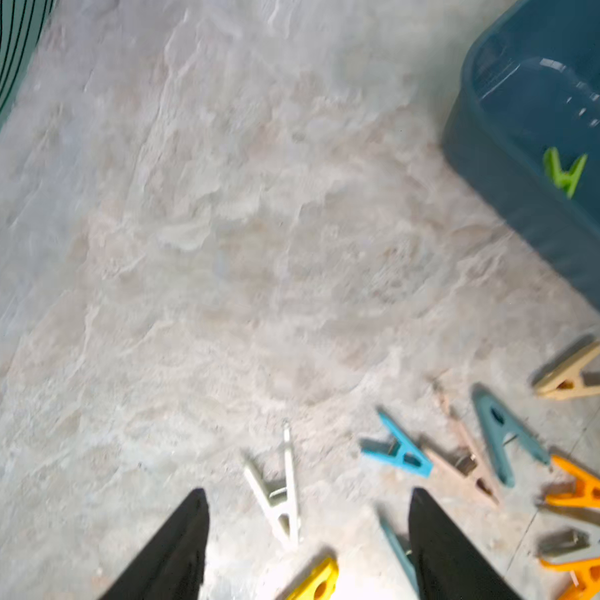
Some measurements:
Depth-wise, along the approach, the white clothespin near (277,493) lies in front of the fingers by 9.0 cm.
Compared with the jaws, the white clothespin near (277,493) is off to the left.
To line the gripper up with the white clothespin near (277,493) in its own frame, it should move 2.1 cm to the left and 12.5 cm down.
